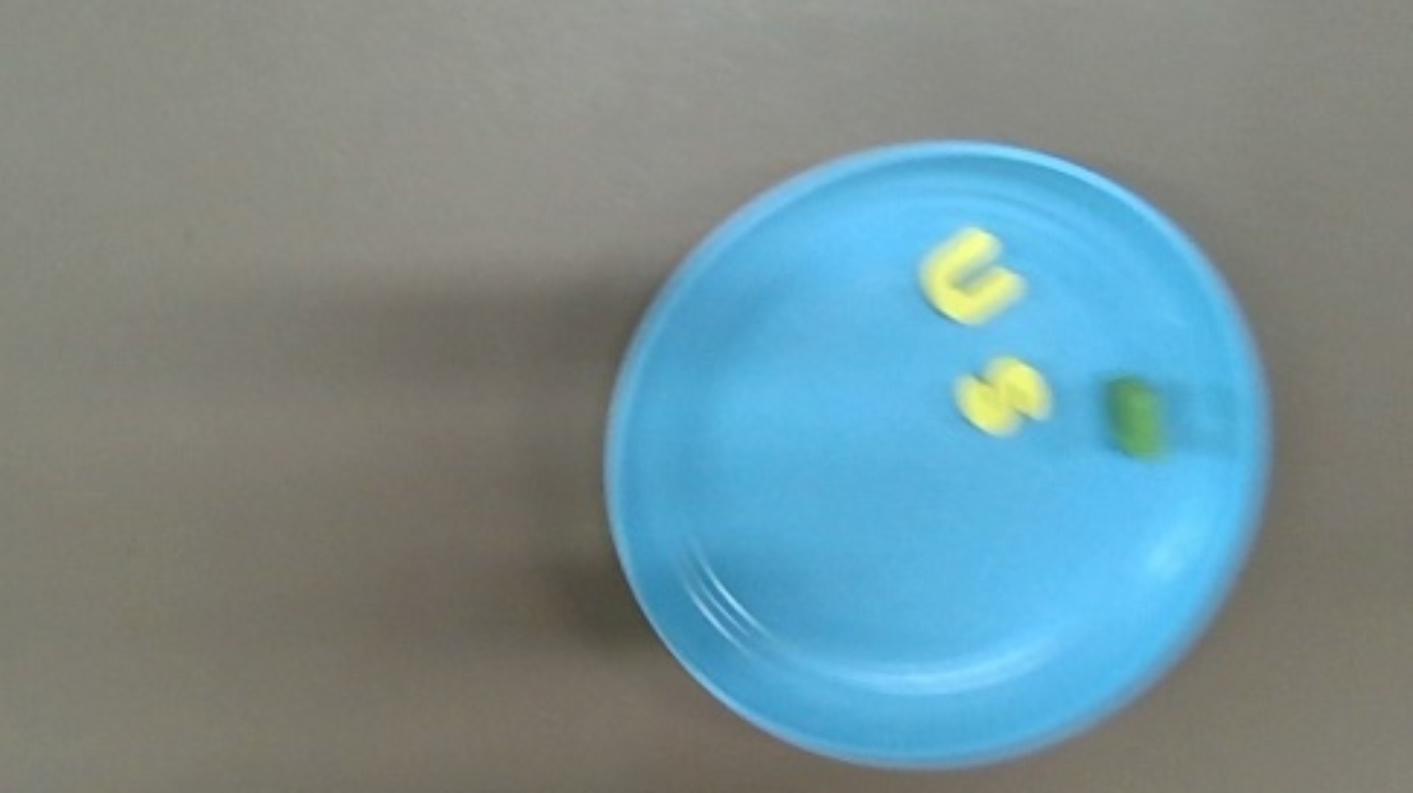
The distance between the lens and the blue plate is 0.354 metres.
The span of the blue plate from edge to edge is 0.198 metres.
